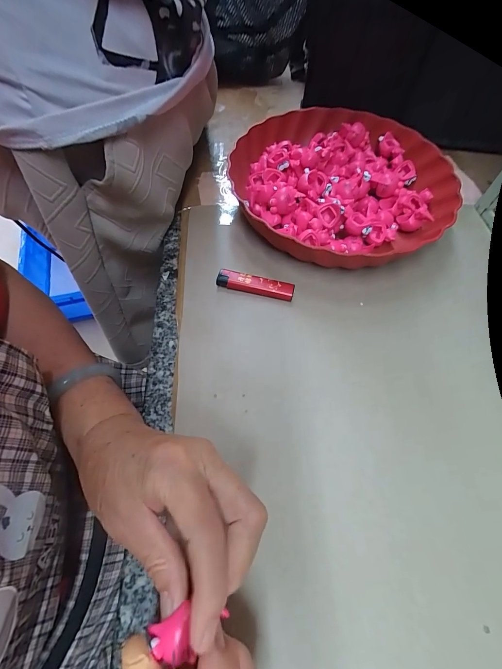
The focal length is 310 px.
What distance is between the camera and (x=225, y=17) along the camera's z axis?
0.541 meters

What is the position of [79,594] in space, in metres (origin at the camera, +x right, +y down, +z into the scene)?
(-0.128, 0.195, 0.232)

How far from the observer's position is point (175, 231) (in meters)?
0.361

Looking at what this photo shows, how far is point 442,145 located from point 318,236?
330 mm

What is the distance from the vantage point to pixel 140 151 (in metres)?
0.256

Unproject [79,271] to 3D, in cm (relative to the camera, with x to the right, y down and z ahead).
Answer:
(-17.2, -6.3, 30.8)

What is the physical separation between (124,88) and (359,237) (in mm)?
243

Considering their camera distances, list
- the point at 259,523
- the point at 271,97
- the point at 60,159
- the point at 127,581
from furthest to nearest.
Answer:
the point at 271,97 → the point at 60,159 → the point at 127,581 → the point at 259,523

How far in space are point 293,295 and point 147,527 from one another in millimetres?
219

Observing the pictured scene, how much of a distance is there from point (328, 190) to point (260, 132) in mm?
140

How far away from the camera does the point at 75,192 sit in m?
0.253

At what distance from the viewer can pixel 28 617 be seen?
0.580ft

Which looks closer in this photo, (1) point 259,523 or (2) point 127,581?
(1) point 259,523

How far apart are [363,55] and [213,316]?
1.423 ft

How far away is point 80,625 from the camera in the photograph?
229 mm

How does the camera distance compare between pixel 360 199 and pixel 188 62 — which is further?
pixel 360 199

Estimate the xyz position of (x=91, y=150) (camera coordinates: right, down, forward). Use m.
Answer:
(-0.118, -0.136, 0.228)

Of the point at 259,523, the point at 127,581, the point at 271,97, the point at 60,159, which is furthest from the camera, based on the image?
the point at 271,97

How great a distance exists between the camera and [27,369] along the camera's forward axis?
19.2cm

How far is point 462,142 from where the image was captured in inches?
17.79

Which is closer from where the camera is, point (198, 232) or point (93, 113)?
point (93, 113)

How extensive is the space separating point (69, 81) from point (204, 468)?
0.258m

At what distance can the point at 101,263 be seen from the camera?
32.1 cm
